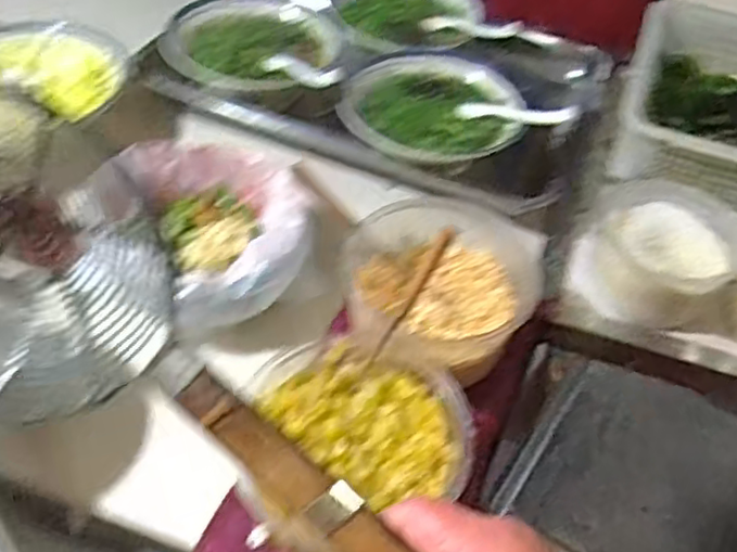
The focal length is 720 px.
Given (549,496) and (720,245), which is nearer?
(720,245)

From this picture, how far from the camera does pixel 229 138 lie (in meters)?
0.797

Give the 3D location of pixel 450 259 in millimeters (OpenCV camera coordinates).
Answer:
(74, -15, 644)

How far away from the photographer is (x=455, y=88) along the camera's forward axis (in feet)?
2.610

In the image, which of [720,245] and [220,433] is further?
[720,245]

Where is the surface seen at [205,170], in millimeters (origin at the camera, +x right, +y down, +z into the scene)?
(-156, -101, 698)

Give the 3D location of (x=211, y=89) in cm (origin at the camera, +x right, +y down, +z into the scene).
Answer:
(-17.4, -20.7, 80.4)

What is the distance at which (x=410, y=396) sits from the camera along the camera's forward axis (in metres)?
0.527

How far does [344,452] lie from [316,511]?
0.197 metres

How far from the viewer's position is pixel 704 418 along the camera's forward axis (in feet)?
3.498

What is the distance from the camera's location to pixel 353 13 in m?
0.923

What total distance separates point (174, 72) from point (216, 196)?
20.1 centimetres

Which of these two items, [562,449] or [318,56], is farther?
[562,449]

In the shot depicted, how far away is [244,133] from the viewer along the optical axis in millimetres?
799

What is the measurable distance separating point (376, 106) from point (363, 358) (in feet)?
1.201

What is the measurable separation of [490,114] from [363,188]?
0.157m

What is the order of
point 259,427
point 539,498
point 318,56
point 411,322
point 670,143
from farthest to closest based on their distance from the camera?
point 539,498, point 318,56, point 670,143, point 411,322, point 259,427

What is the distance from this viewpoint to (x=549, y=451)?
107.3 cm

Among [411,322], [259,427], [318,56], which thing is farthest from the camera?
[318,56]

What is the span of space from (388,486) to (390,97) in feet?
1.525

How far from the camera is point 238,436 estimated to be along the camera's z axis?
0.309 meters

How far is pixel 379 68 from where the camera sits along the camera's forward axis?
0.798 meters

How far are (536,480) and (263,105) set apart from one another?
0.659m
